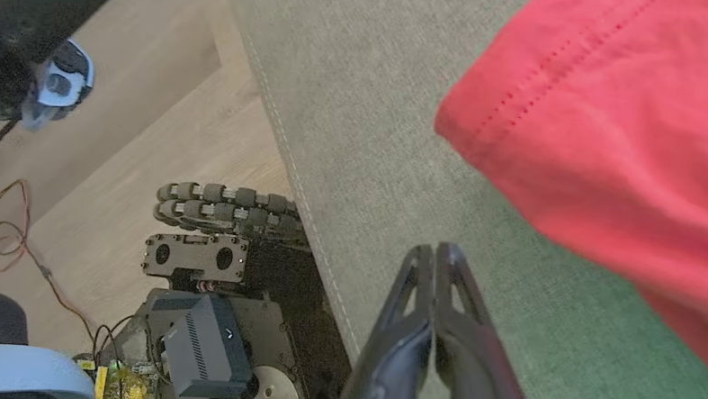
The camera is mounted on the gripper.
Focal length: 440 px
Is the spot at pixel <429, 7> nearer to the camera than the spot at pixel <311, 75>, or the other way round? the spot at pixel <429, 7>
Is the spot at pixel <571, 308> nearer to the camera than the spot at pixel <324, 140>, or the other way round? the spot at pixel <571, 308>
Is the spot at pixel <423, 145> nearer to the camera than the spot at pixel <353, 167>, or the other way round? the spot at pixel <423, 145>
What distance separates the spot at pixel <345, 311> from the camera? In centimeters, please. 24.0 cm
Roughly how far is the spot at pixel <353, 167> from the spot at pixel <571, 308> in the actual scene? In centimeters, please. 14.3 cm
